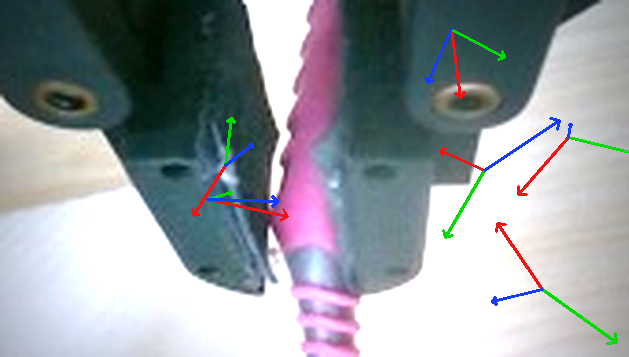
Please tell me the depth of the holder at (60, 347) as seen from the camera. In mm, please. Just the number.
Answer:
181
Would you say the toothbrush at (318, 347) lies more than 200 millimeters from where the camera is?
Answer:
Nope.
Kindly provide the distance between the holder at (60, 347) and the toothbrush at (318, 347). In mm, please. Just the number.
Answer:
102
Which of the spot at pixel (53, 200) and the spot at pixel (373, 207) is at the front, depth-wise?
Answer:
spot at pixel (373, 207)
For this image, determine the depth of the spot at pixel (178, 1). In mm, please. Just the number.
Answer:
85
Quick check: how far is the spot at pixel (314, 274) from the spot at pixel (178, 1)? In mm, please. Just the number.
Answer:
36
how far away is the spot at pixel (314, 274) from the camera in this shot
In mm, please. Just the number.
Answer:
100
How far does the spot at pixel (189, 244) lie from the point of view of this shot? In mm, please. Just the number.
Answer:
95
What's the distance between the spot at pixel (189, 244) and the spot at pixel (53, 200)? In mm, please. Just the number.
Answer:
198
